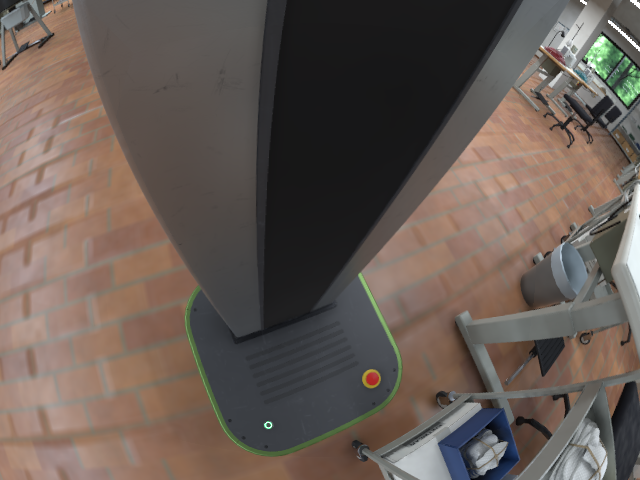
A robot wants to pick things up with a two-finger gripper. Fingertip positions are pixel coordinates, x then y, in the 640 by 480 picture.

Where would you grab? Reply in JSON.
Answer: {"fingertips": [[357, 383], [386, 374]]}

